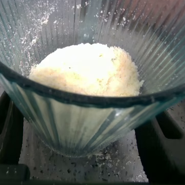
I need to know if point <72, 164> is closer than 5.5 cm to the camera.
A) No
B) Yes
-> A) No
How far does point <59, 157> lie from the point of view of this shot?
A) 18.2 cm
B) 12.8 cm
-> B) 12.8 cm
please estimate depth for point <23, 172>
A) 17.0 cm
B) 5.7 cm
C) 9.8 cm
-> B) 5.7 cm
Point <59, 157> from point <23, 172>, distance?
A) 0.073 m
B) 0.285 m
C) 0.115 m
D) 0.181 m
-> A) 0.073 m
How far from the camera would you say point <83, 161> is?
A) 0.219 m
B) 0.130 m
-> B) 0.130 m
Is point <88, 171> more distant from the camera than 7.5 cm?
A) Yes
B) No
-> A) Yes
